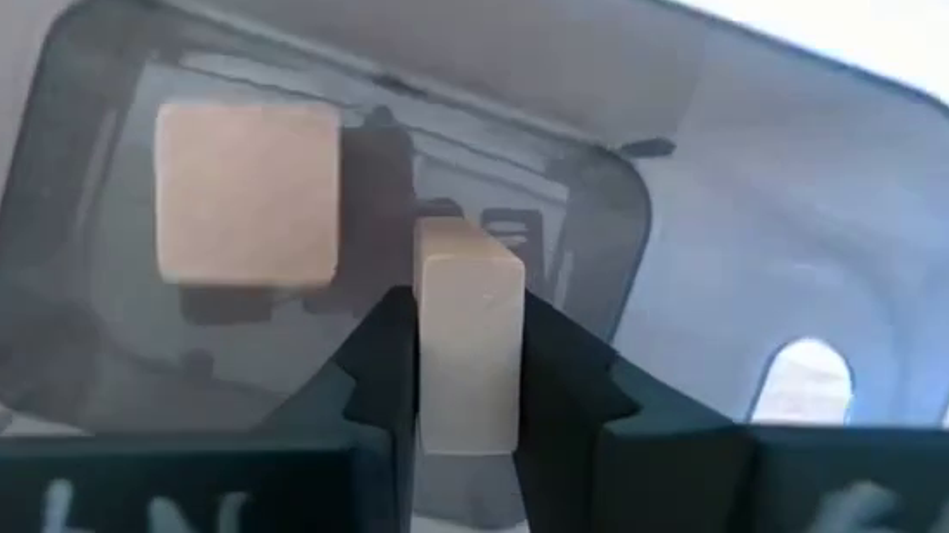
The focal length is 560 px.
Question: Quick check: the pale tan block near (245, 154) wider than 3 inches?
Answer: No

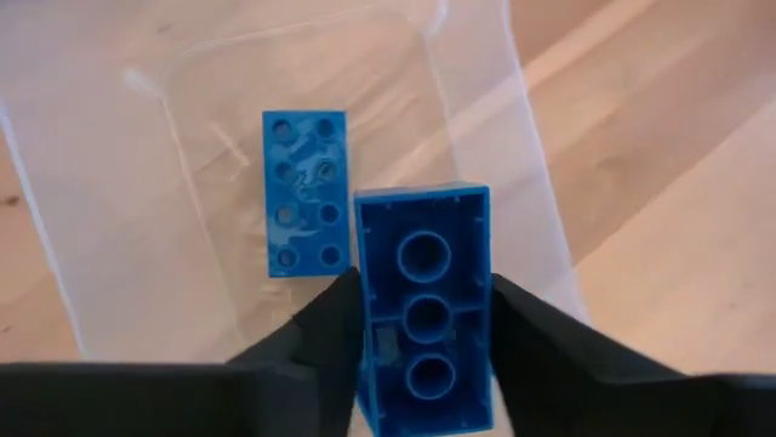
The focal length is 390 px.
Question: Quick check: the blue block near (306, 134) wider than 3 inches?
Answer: No

